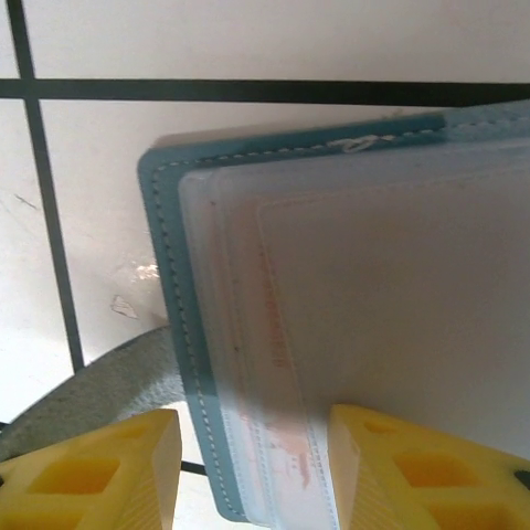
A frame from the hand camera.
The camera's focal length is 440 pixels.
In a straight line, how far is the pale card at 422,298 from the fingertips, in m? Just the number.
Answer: 0.044
